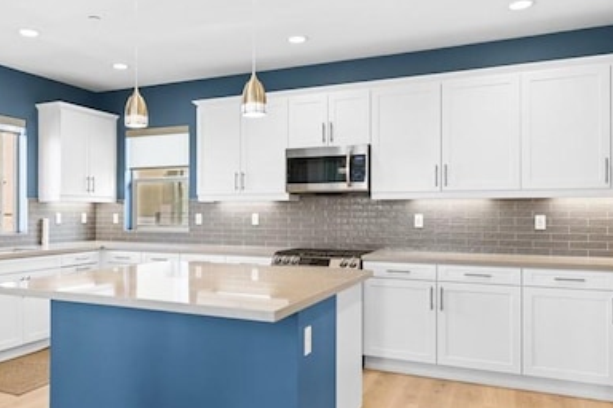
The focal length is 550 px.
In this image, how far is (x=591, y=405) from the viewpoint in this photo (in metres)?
3.96

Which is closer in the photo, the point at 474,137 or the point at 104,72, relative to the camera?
the point at 474,137

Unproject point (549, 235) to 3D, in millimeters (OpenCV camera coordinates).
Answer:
(1880, 246, 4677)

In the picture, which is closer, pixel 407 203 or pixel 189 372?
pixel 189 372

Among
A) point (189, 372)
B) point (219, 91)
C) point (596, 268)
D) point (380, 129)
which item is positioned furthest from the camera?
point (219, 91)

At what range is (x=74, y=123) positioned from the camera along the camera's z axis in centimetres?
544

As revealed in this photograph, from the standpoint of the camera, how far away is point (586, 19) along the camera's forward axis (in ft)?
14.2

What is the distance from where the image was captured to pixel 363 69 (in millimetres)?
5191

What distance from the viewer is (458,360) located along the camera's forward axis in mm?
4299

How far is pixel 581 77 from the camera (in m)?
4.32

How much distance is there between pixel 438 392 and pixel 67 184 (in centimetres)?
389

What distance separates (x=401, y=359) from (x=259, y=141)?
2273 millimetres

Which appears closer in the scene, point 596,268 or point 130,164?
point 596,268

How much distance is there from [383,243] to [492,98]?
150 cm

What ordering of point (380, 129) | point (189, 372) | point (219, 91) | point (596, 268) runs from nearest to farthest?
point (189, 372)
point (596, 268)
point (380, 129)
point (219, 91)

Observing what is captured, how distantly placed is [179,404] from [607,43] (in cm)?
403

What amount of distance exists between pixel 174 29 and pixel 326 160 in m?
1.69

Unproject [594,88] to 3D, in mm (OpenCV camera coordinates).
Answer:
(2016, -822, 4288)

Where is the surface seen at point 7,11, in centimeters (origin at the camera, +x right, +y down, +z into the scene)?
(-209, -135, 363)

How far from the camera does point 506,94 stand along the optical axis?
177 inches

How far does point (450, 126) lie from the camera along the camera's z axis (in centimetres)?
463

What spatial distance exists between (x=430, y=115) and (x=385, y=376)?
6.90 ft

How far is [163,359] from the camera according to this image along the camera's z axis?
2.47 m
